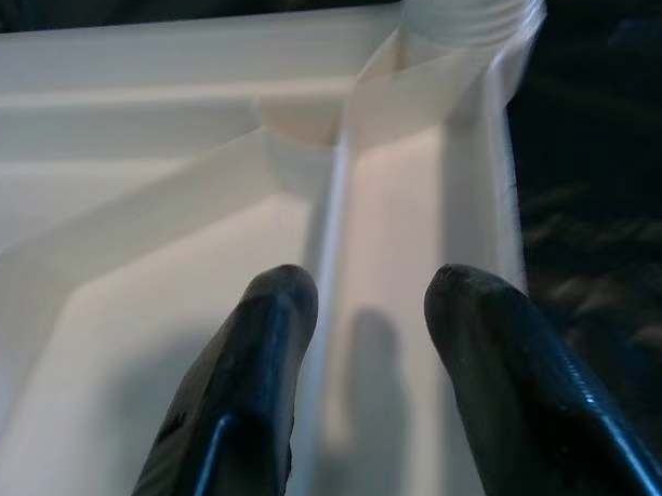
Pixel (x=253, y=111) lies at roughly 17 centimeters from the camera.
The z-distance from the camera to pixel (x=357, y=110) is 16 centimeters.
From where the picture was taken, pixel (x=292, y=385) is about 8 centimeters away.
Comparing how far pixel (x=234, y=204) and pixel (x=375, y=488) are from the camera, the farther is pixel (x=234, y=204).
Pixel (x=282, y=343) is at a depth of 7 centimeters.
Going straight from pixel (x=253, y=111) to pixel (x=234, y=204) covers 4 centimeters.
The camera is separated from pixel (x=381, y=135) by 16 centimeters.
